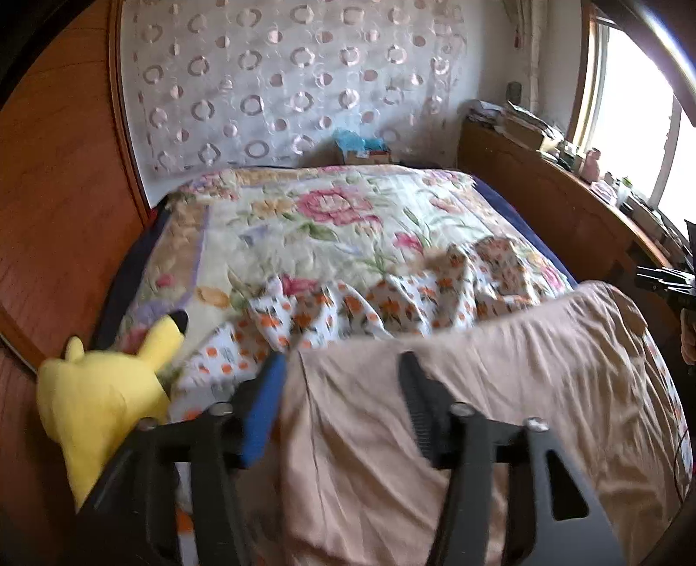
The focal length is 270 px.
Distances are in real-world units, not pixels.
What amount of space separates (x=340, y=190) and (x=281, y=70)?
3.396 feet

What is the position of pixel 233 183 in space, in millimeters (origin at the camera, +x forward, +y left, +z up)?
(927, 418, 430)

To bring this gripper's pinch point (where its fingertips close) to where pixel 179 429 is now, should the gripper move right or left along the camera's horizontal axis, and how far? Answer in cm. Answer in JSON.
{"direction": "left", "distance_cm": 5.1}

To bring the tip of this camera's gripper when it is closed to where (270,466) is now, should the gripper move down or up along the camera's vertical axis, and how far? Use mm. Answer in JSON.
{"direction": "down", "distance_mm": 74}

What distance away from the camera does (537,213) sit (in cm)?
125.7

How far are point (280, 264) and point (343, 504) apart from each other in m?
0.570

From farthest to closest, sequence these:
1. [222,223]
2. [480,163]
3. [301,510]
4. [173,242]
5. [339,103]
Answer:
[480,163]
[339,103]
[222,223]
[173,242]
[301,510]

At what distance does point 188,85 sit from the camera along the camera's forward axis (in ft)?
3.455

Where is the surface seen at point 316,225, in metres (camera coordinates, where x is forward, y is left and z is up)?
(0.775, 0.072, 0.201)

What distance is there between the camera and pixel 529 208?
4.301ft

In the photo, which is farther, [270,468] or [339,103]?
[339,103]

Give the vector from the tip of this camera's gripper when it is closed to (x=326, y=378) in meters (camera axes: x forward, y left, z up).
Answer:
(0.049, 0.010, -0.024)

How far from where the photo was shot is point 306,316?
51.5cm

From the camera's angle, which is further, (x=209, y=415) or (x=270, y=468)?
(x=270, y=468)

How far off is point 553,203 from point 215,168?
211.7 cm

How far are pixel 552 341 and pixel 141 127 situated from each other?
6.839 feet

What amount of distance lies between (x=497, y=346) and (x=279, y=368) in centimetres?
19.2

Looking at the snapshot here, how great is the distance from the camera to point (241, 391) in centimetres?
8.6

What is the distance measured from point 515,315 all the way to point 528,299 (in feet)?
1.343

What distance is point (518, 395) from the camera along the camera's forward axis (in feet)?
0.568

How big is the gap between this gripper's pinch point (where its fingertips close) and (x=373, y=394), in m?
0.062

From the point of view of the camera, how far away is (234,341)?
0.455 meters

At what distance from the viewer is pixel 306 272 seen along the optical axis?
62.6 cm

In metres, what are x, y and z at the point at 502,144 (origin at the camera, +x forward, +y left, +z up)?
(1.370, -1.088, 1.004)

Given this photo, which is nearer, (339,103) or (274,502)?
(274,502)

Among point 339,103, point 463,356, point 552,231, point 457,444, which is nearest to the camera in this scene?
point 457,444

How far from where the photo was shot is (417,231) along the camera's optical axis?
0.788 metres
